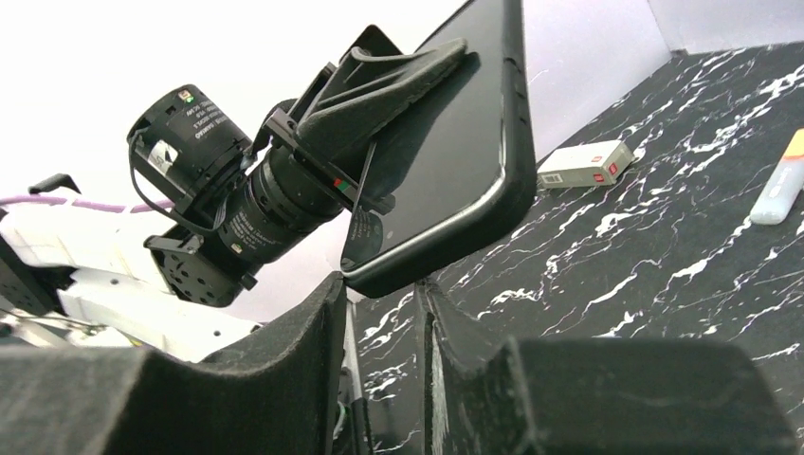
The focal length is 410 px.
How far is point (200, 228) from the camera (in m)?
0.274
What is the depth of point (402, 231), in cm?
12.3
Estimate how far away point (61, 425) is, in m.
0.030
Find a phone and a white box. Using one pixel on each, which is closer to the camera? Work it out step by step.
Phone: at (446, 142), depth ≈ 13.4 cm
White box: at (580, 163), depth ≈ 54.4 cm
Comparison: 13.4 < 54.4
Closer: phone
